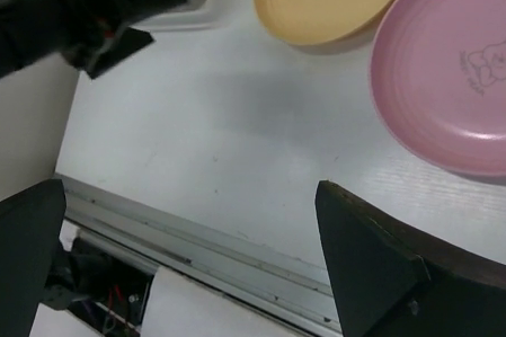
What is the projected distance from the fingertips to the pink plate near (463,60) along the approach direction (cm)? 21.3 centimetres
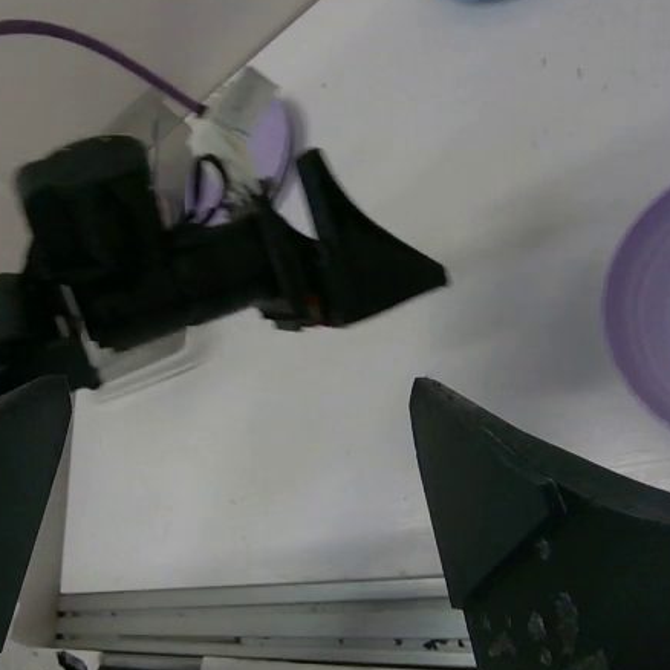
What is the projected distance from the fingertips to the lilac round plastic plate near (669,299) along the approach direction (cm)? 18.1 centimetres
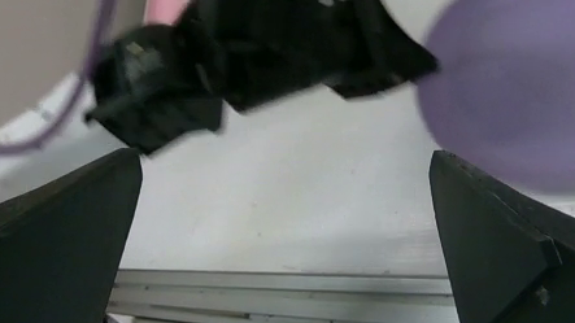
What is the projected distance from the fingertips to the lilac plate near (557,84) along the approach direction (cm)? 20.7 centimetres
